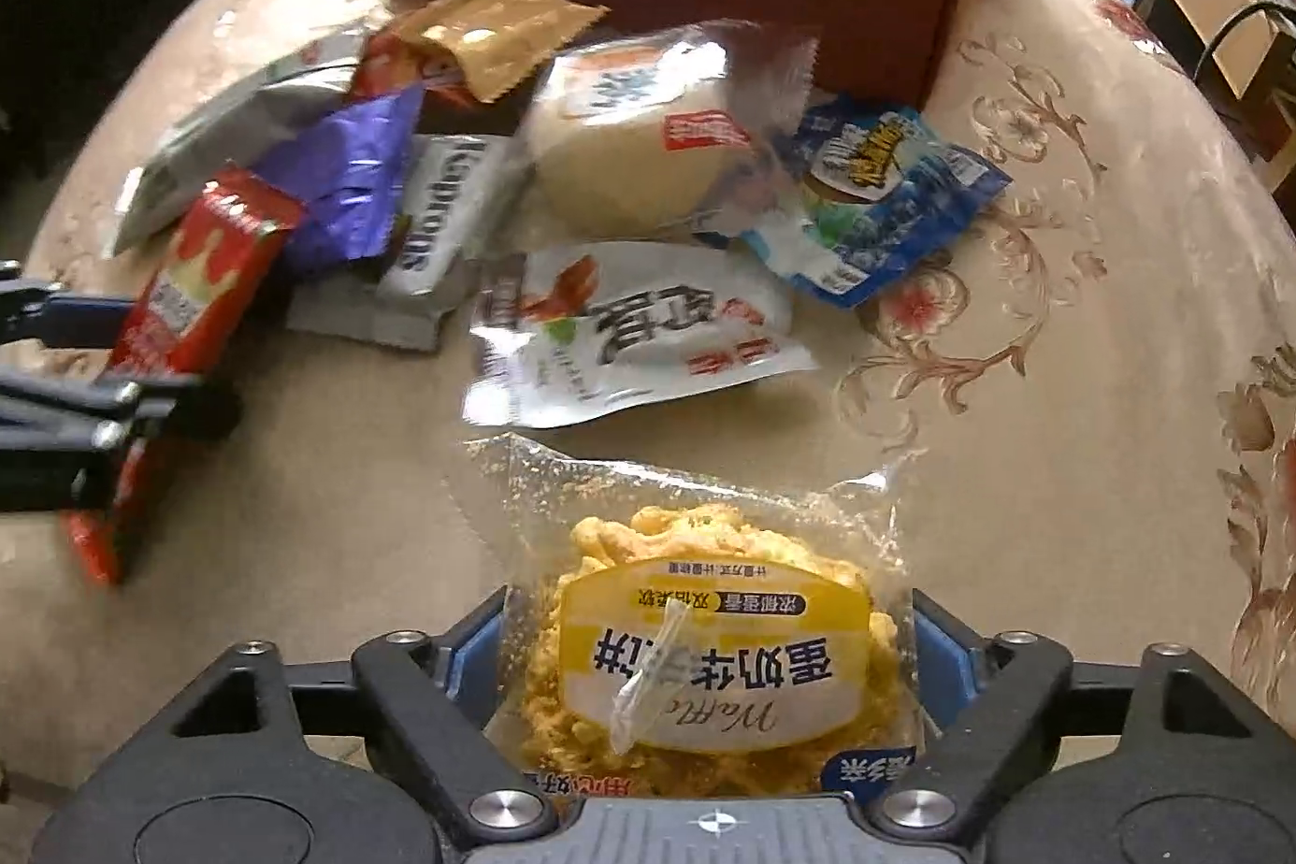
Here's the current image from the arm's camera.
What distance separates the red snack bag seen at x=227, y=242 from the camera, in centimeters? 15.9 cm
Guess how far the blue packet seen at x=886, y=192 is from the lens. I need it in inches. 8.0 in
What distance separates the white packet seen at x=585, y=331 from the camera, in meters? 0.179 m
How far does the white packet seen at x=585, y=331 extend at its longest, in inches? 3.3 in
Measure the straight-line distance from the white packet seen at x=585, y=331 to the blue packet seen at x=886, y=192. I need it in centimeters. 10.2 cm
